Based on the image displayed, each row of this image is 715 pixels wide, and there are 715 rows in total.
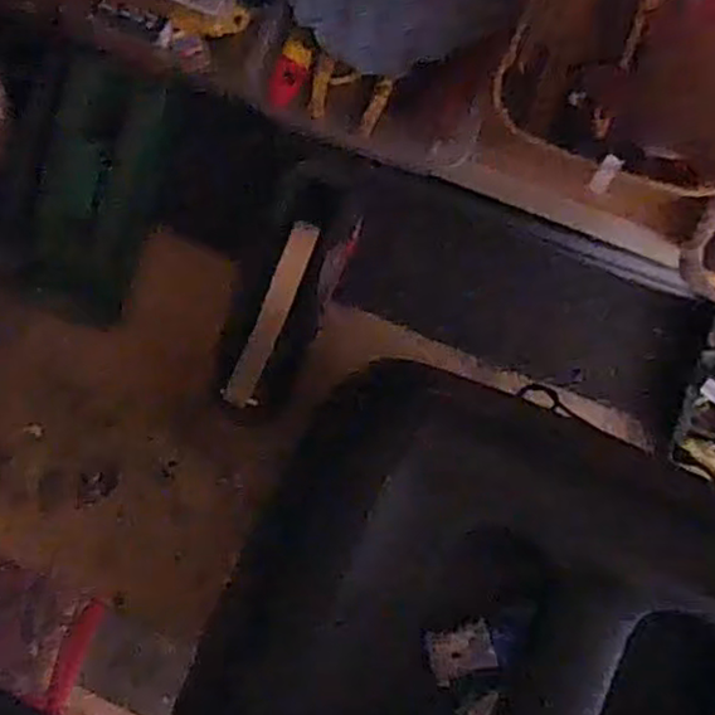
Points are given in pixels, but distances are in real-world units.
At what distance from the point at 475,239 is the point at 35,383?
38.3 cm

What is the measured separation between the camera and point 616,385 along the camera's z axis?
2.263ft

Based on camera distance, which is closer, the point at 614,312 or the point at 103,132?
the point at 103,132

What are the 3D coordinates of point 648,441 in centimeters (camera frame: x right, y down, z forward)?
(21.7, 6.1, 68.0)

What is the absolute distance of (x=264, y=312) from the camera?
565 mm

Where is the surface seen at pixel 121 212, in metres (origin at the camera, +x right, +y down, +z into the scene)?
(-0.183, -0.113, 0.611)

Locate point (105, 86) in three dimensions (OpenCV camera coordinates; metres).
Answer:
(-0.183, -0.197, 0.566)

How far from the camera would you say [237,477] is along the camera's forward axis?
2.242ft

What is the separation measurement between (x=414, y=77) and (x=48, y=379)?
0.376 m

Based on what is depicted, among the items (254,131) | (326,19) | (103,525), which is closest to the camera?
(326,19)

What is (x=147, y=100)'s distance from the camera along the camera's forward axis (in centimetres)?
57.6

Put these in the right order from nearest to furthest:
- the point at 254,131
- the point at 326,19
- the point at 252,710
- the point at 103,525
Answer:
the point at 252,710 < the point at 326,19 < the point at 254,131 < the point at 103,525

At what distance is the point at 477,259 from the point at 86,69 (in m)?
0.344

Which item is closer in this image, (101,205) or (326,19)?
(326,19)

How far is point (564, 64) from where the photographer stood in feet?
1.845

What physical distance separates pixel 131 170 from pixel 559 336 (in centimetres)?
36.4

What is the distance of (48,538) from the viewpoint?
675mm

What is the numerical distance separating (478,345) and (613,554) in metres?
0.331

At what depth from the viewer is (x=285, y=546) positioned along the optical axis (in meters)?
0.388

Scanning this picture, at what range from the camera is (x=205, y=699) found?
14.97 inches

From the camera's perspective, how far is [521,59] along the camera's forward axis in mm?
563

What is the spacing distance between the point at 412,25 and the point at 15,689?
3.671ft

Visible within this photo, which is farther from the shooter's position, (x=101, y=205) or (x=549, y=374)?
(x=549, y=374)
